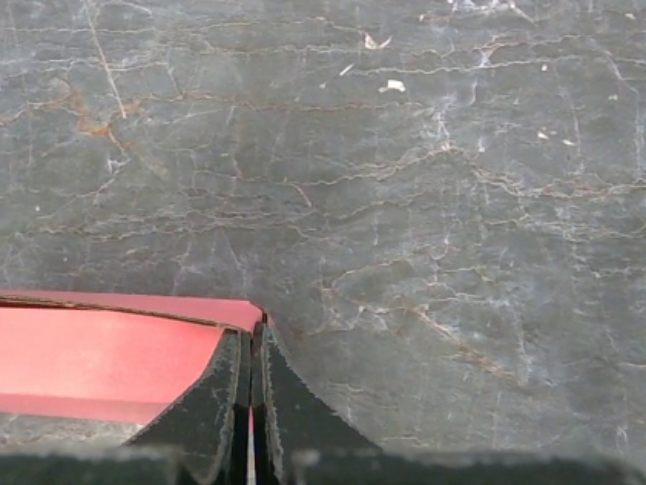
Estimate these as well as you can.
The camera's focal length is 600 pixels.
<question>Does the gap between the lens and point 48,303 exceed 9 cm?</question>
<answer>Yes.</answer>
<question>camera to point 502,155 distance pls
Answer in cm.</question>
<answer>Somewhere near 25.7 cm.</answer>
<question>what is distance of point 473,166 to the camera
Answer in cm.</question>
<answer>Somewhere near 25.6 cm.</answer>
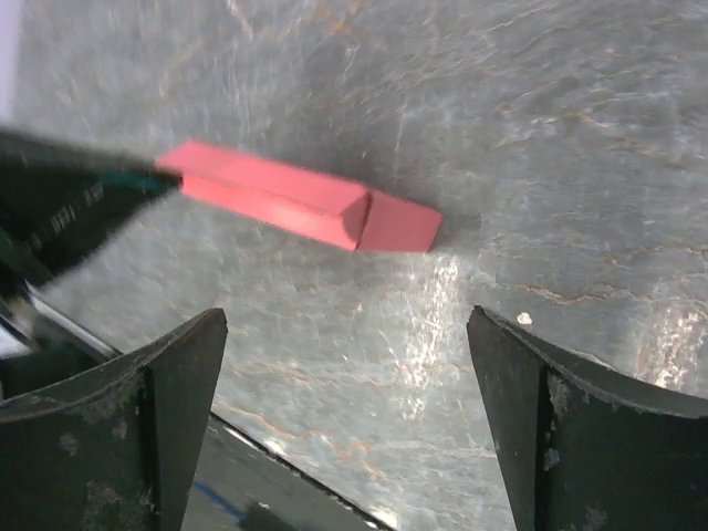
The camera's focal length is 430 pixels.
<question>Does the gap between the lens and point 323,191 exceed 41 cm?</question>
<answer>No.</answer>
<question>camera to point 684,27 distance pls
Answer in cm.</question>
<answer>Somewhere near 18.9 cm.</answer>
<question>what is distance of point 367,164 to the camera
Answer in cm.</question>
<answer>Somewhere near 27.0 cm.</answer>
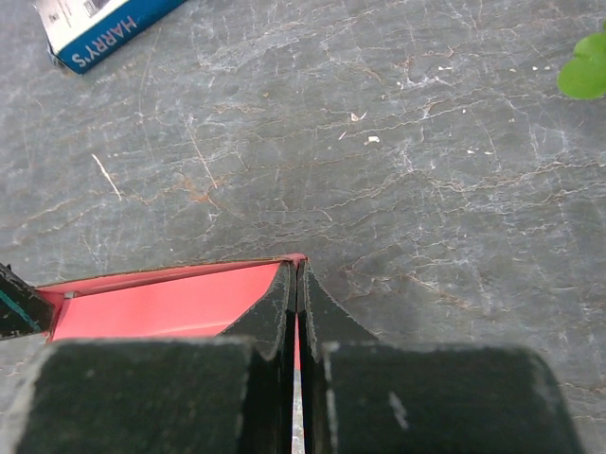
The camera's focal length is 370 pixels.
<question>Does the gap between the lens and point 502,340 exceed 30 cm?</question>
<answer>No.</answer>
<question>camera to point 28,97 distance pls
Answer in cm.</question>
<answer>Somewhere near 40.6 cm.</answer>
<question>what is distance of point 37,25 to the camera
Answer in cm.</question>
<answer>Somewhere near 46.5 cm.</answer>
